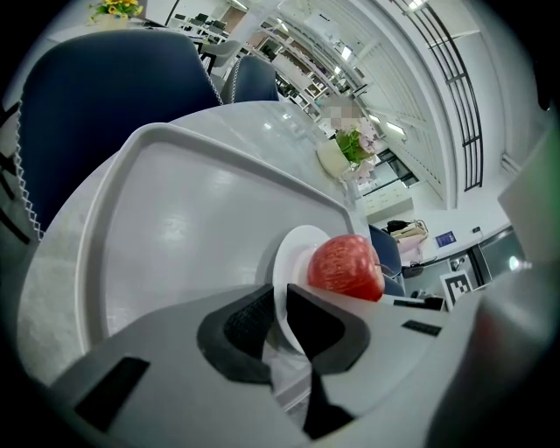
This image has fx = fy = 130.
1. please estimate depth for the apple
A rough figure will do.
10 cm
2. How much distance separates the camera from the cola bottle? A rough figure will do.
no cola bottle in this image
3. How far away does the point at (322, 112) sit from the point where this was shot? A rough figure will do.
185 cm
